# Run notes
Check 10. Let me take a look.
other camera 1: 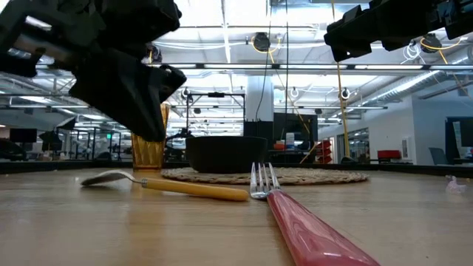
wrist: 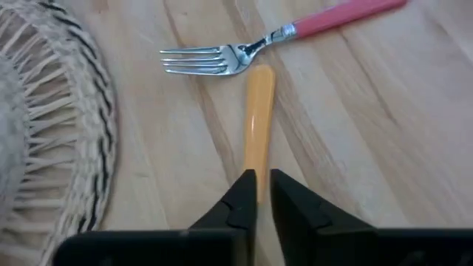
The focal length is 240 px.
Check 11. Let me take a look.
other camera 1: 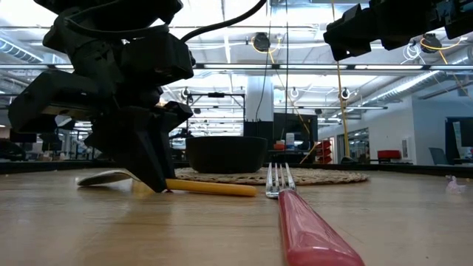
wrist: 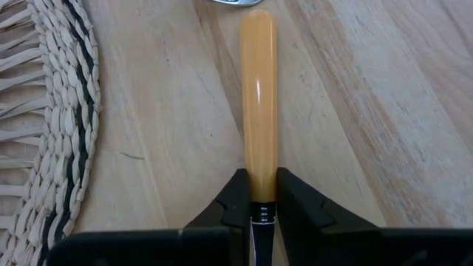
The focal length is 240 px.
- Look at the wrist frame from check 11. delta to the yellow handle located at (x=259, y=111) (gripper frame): 0.1 inches left, then 1.2 inches up, then 0.1 inches forward.
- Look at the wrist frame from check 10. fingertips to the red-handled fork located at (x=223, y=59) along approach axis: 3.7 inches.
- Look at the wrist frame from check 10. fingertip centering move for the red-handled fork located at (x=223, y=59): 0.9 inches left, then 1.9 inches up.
